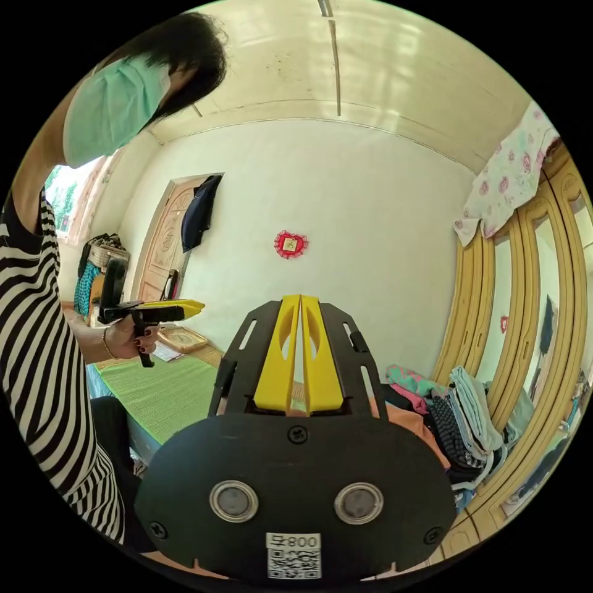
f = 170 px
Question: how far away is the spot at pixel (274, 288) from the camera in this shot
Answer in m. Just the number.
Answer: 1.69

Question: Depth of the spot at pixel (209, 228) from the viewer in m? Just the number.
Answer: 1.87

Question: Which of the spot at pixel (386, 362) and the spot at pixel (233, 277) is at the front, depth-wise?
Answer: spot at pixel (386, 362)

